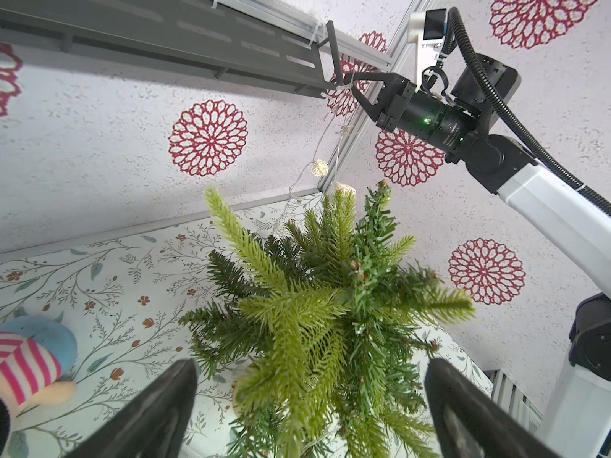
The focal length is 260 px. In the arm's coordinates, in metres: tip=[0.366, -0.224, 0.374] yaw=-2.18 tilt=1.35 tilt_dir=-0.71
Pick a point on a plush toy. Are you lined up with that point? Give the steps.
Plush toy: at (26, 353)
Where the gripper would land if it went straight down: below the image
Offset right in the image ≈ -0.222 m
Offset up in the image ≈ 0.087 m
Image right, in the arm's axes = (cos(yaw), sin(yaw)) = (cos(-2.18), sin(-2.18)) = (-0.572, -0.820)
Image up, in the arm's axes = (-sin(yaw), cos(yaw)) = (0.820, -0.572)
Move = offset right · image right + offset up · image up = -0.222 · (-0.572, -0.820) + 0.087 · (0.820, -0.572) = (0.198, 0.132) m
New position = tip + move = (0.366, -0.224) + (0.198, 0.132) = (0.564, -0.092) m
Distance to move = √(0.198² + 0.132²) = 0.238 m
Lined up (within 0.02 m)? 0.238 ≥ 0.02, so no
